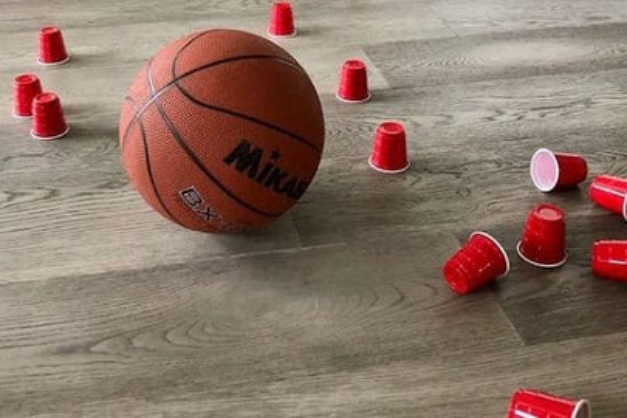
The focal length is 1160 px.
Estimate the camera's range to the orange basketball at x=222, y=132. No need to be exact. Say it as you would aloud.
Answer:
four feet
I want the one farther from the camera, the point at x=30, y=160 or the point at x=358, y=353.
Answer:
the point at x=30, y=160
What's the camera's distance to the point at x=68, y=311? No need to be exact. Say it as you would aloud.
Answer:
four feet
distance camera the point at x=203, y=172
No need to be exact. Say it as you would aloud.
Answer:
four feet
